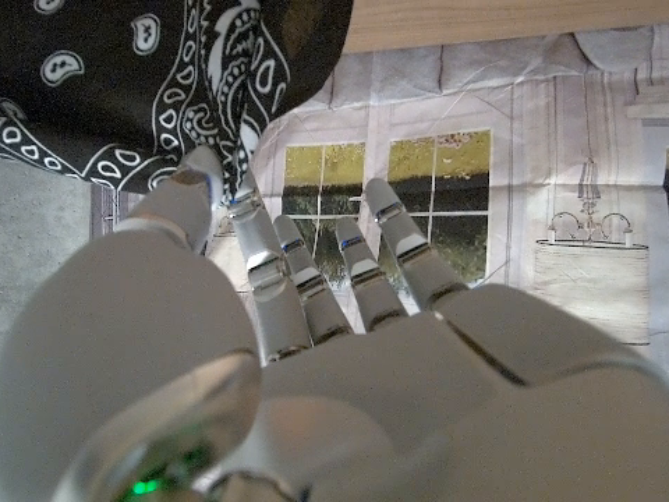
Query: For the spot at column 49, row 198 and the spot at column 613, row 25, whose distance to the camera is larger? Tell me briefly.
Result: The spot at column 49, row 198 is more distant.
Query: depth from camera for the spot at column 344, row 191
(Unit: centimeters) Tell me briefly.
Result: Looks like 56.2 cm.
Query: The spot at column 269, row 159 vs the spot at column 577, row 135: is the first one nearer the camera? Write 1 for yes and 0 for no.
Result: 0
Query: What depth does the camera see the spot at column 519, row 190 at in centimeters? Tell me briefly.
Result: Roughly 46.7 cm.
Query: Measure the spot at column 344, row 191 to the spot at column 49, row 198, straight line. (Unit: centimeters) Tell me briefly.
Result: Around 76.7 cm.
